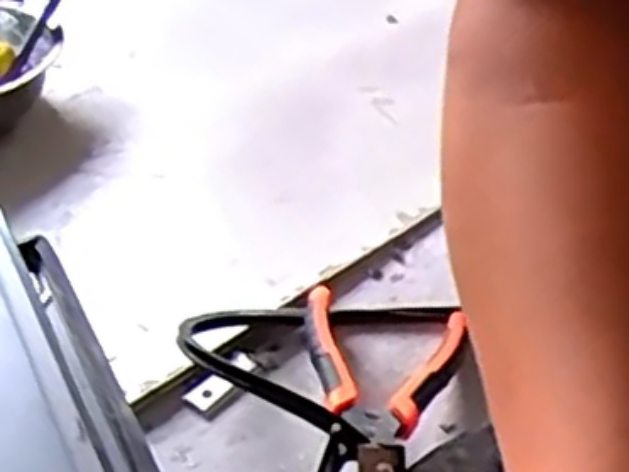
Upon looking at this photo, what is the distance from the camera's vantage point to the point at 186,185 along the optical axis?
751 mm

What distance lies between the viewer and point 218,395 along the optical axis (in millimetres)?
577

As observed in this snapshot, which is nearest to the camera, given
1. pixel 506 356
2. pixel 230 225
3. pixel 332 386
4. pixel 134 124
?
pixel 506 356

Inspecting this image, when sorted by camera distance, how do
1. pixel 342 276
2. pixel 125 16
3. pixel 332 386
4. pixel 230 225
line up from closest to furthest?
pixel 332 386
pixel 342 276
pixel 230 225
pixel 125 16

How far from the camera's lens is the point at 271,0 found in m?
0.988

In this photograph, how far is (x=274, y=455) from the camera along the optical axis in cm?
55.1

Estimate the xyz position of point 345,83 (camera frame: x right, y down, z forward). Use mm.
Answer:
(25, -126, 870)

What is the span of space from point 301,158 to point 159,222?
12.3 centimetres

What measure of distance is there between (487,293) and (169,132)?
54.6cm

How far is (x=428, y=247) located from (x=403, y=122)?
6.01 inches

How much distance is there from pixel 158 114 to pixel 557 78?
1.845 feet

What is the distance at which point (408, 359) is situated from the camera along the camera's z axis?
609 millimetres

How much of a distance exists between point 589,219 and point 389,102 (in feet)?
1.844

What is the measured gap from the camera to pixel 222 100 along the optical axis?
83.5 cm

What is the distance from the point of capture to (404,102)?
0.839 meters

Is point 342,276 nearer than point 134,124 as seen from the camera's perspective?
Yes

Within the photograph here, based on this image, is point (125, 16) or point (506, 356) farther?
point (125, 16)

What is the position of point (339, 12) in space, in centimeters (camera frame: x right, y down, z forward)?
(2.2, -20.6, 97.1)

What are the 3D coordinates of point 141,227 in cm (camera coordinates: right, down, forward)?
(-12.2, -0.6, 72.3)

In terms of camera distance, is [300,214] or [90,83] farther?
[90,83]

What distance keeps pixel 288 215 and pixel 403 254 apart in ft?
0.309

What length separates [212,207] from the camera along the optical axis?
2.422 feet

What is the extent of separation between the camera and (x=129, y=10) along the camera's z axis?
924mm
